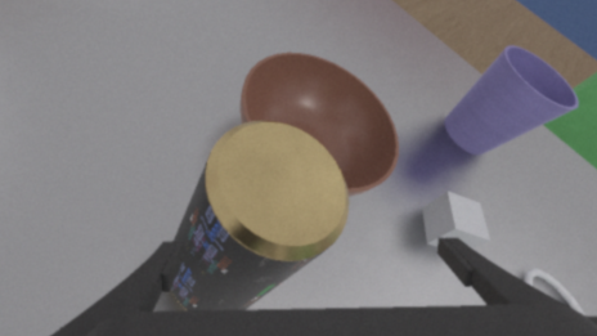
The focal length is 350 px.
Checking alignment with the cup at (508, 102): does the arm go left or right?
Right
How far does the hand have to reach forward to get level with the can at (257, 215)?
Approximately 0.9 cm
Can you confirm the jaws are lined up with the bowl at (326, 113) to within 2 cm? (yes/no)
No
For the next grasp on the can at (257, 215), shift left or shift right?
Left
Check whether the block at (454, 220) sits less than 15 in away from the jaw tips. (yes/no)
Yes
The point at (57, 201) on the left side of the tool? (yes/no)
Yes
